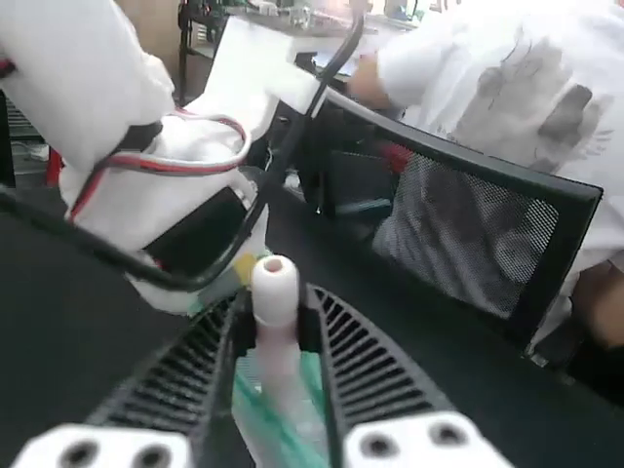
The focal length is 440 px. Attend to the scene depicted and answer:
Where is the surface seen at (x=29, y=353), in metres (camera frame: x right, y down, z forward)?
(-0.219, 0.099, 0.351)

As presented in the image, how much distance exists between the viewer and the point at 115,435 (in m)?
0.074

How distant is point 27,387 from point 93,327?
0.070 m

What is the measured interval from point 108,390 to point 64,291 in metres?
0.128

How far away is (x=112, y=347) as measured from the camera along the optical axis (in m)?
0.370

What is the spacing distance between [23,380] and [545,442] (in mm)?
416

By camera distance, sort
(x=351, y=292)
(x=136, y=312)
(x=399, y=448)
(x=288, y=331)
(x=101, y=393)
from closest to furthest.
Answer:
(x=399, y=448)
(x=288, y=331)
(x=101, y=393)
(x=136, y=312)
(x=351, y=292)

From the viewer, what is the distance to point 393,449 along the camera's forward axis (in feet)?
0.245

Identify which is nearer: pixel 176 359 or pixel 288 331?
pixel 176 359

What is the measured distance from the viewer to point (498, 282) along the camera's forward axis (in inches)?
24.76

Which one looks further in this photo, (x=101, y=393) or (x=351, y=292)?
(x=351, y=292)

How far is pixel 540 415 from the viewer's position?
0.393 m

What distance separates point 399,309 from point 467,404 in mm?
121

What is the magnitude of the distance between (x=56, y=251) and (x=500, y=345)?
47.2 cm

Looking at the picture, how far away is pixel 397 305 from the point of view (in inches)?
19.27

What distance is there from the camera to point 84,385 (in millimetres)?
335

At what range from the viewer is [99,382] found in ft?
1.115

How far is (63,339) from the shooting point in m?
0.368

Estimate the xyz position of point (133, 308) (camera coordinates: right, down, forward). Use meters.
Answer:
(-0.161, 0.075, 0.412)

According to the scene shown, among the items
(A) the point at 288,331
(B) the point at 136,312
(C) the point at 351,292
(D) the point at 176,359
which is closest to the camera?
(D) the point at 176,359

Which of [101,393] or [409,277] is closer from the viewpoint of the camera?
[101,393]

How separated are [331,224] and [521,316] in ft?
0.967

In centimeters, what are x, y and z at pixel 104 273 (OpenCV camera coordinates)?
(-20.2, 4.6, 44.5)
